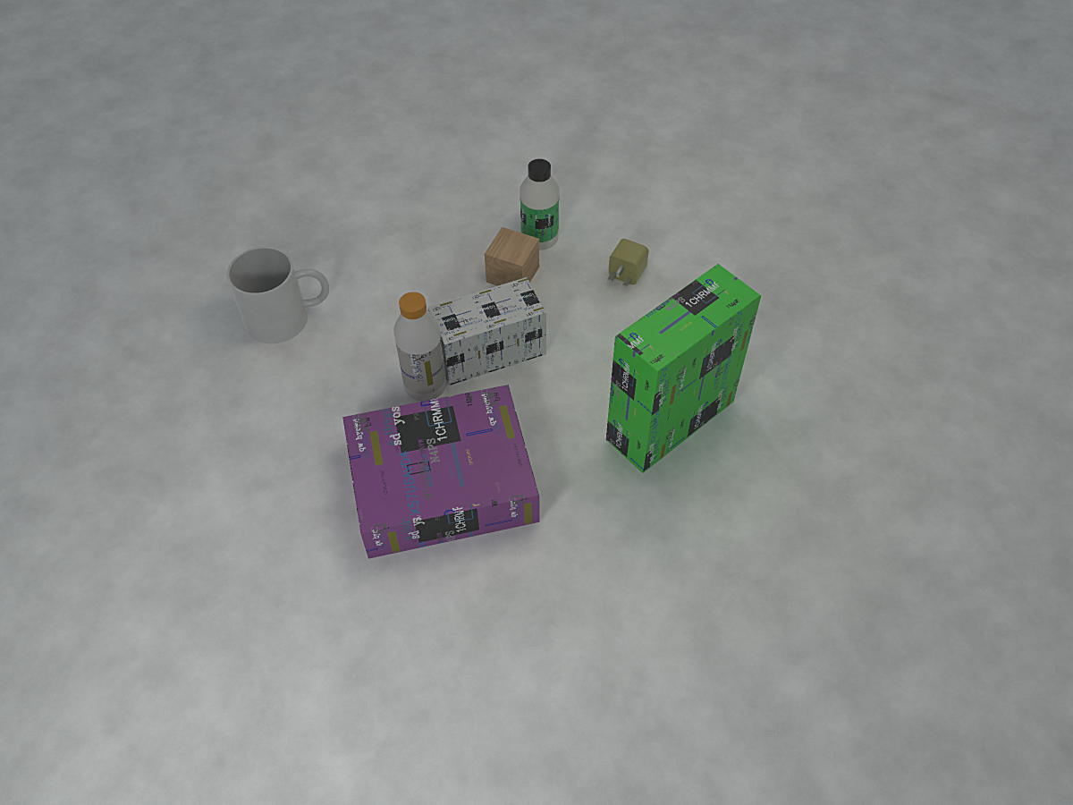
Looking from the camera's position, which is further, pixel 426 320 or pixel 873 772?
pixel 426 320

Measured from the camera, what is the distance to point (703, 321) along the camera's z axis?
41.36 inches

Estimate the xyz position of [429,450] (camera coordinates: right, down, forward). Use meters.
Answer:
(-0.119, 0.053, 1.121)

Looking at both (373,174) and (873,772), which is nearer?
(873,772)

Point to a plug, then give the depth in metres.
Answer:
[628,262], 1.313 metres

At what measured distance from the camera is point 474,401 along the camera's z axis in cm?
116.0

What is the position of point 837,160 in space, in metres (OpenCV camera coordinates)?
(0.445, -0.358, 1.486)

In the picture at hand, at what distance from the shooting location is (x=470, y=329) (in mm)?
1194

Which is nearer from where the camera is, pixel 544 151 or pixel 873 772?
pixel 873 772

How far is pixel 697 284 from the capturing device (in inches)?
42.55

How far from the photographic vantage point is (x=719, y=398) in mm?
1187

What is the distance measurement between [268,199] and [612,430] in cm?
63.9

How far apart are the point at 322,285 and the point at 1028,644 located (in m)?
0.910

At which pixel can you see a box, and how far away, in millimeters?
(440,471), 1104 millimeters

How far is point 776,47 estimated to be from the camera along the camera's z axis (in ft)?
5.406

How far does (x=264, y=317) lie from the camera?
4.088 feet

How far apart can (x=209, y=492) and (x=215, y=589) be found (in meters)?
0.126

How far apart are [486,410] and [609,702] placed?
35.1cm

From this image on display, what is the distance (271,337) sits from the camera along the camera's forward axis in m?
1.279
